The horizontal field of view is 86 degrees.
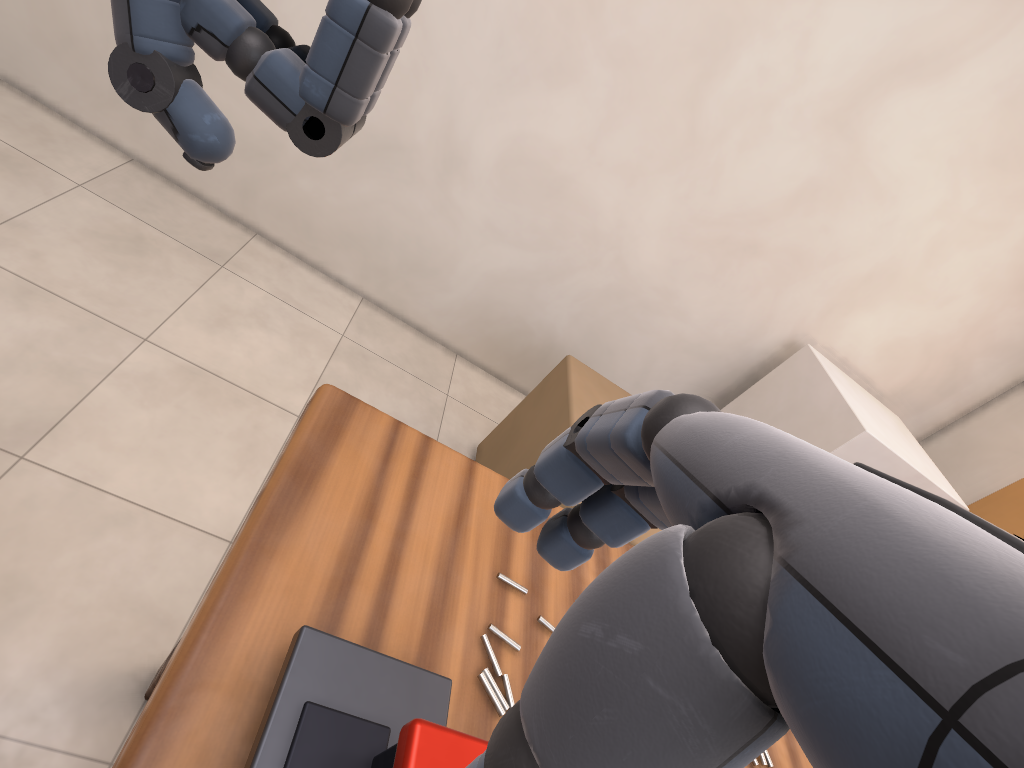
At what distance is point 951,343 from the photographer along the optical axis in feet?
6.480

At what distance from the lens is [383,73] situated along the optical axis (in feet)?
0.570

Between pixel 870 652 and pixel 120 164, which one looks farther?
pixel 120 164

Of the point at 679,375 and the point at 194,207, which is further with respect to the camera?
the point at 679,375

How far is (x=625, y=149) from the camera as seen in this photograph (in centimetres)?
162.8

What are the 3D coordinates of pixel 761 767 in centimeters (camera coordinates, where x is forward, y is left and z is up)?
(59.7, -27.1, -41.6)

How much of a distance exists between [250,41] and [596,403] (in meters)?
1.374

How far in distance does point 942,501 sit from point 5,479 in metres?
1.336

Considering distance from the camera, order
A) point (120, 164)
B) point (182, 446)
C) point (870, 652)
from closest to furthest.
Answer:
point (870, 652) < point (182, 446) < point (120, 164)

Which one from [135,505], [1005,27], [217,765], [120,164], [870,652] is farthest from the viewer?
[120,164]

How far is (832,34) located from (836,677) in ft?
6.075

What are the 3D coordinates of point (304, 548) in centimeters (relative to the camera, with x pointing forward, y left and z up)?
(44.2, 16.7, -13.2)

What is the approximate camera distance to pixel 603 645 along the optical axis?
0.069 m

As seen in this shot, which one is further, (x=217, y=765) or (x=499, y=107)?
(x=499, y=107)

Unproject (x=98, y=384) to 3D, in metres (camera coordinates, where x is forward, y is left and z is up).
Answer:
(1.196, 0.899, -0.001)

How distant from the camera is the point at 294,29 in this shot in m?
1.483

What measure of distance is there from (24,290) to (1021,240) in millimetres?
2756

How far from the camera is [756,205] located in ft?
5.608

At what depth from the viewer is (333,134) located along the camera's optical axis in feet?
0.540

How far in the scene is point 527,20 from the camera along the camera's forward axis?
1445mm

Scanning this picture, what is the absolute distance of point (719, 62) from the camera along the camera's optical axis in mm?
1481

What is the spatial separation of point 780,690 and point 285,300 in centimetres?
184.8

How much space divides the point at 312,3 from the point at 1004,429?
8.796 ft
